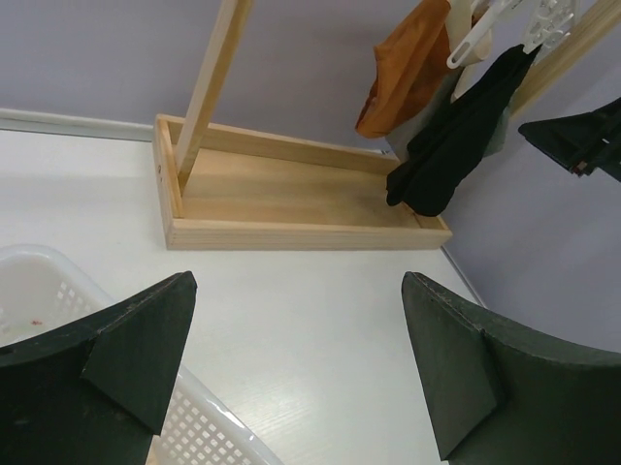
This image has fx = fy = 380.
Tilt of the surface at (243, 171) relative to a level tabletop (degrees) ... 1
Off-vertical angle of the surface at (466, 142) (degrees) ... 7
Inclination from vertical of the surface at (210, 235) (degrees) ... 5
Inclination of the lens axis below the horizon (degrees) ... 41
